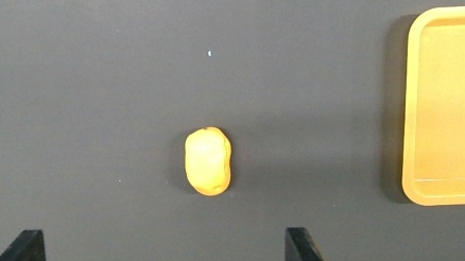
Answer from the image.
> Could you estimate how far the potato seen at x=208, y=160 is from the camera in cm? Reply in plain English.
Its depth is about 54.3cm.
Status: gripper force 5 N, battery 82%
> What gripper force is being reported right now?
5 N
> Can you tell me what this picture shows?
A lumpy, potato-like yellow object lies on a dark grey surface, with part of a yellow tray at the right edge and dark gripper tips at the bottom.
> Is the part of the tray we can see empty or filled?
Empty
> How long is the potato seen at x=208, y=160 at its longest point in cm? Reply in plain English.
Looks like 9.6cm.
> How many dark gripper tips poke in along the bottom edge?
Two
> Tell me the width of the potato seen at x=208, y=160 in the real world. Give it in cm. Reply in plain English.
I'd say 6.4cm.
